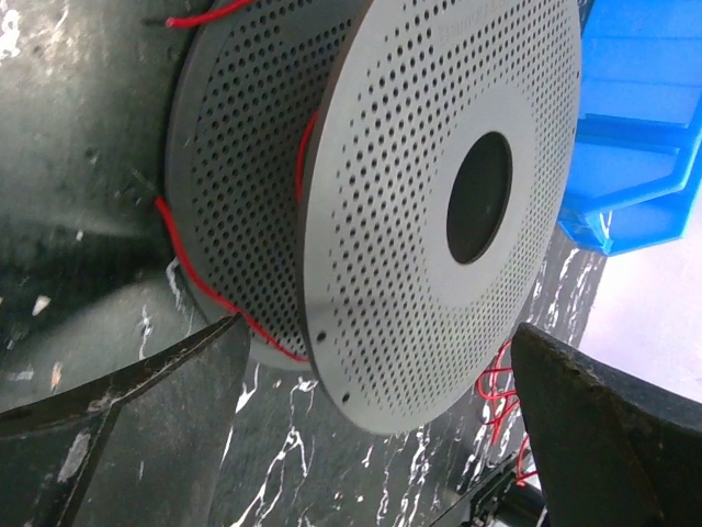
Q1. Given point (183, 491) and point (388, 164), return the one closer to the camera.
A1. Point (183, 491).

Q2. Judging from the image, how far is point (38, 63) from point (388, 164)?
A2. ~9.3 centimeters.

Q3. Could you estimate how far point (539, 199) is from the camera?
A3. ~23.3 centimeters.

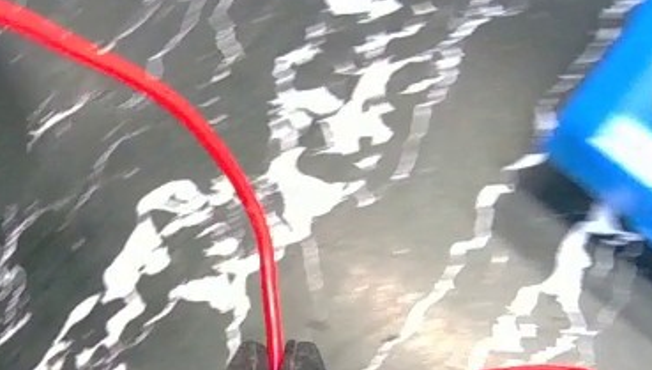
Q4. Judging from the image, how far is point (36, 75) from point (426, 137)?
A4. ~15.6 centimeters.

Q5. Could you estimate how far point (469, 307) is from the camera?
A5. ~27.9 centimeters.

